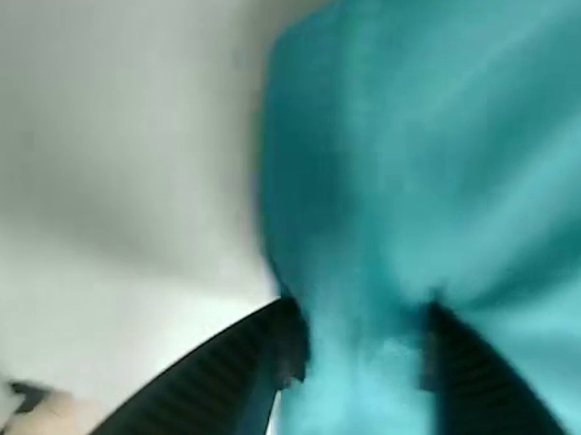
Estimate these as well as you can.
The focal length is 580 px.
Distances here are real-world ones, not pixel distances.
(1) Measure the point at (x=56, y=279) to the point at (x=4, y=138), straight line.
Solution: 3.2 cm
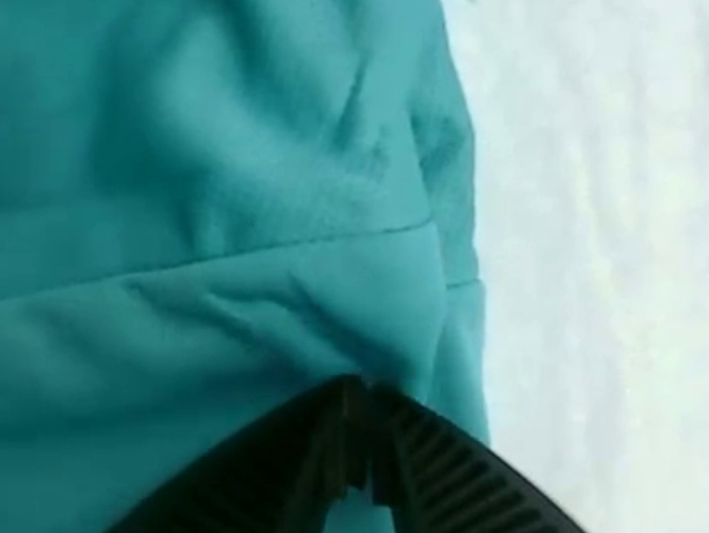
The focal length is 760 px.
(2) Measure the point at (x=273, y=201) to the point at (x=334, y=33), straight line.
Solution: 2.6 cm
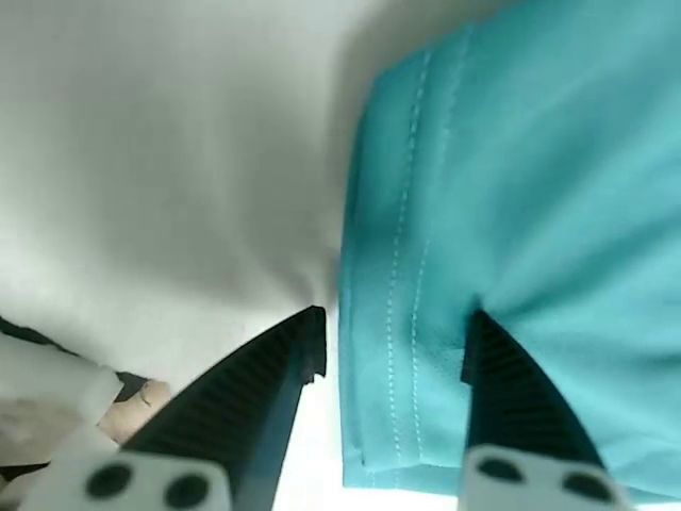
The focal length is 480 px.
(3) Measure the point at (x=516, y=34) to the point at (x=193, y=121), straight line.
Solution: 6.5 cm
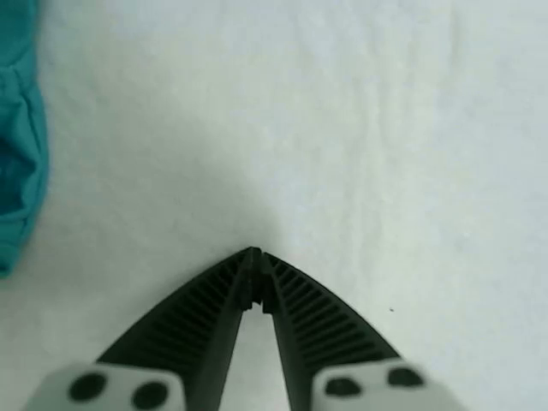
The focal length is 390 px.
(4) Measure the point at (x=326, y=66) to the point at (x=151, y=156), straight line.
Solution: 5.4 cm
